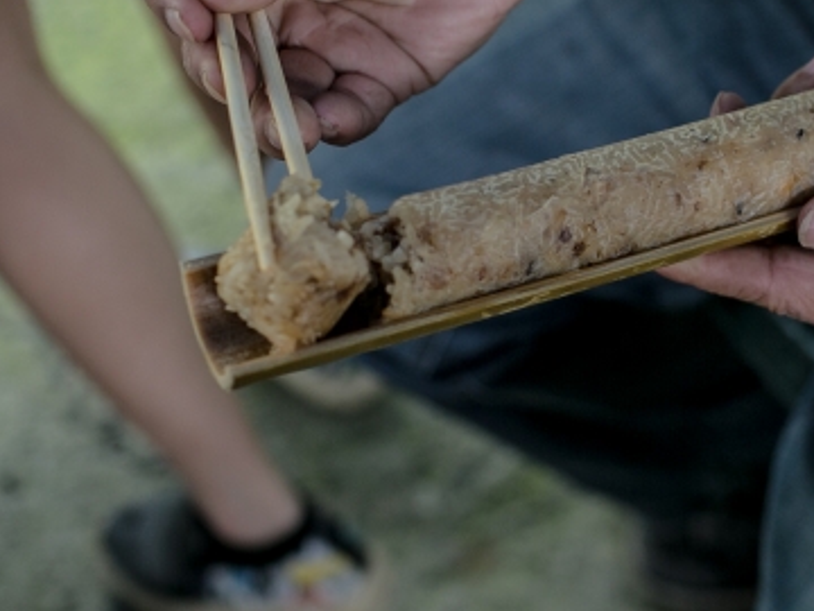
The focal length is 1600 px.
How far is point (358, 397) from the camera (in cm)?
126.4
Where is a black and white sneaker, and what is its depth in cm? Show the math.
Pixel: (236, 575)
Endpoints: (102, 555), (383, 591)
Apparent span = sqrt((383 - 102)^2 + (591 - 555)^2) = 283 px
Physical span: about 19.4 cm
Depth = focal length * physical span / apparent span = 1600 * 19.4 / 283 = 109.7 cm
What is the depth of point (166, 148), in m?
1.485
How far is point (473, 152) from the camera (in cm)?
95.3
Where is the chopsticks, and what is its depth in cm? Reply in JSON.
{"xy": [231, 62], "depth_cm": 62.5}
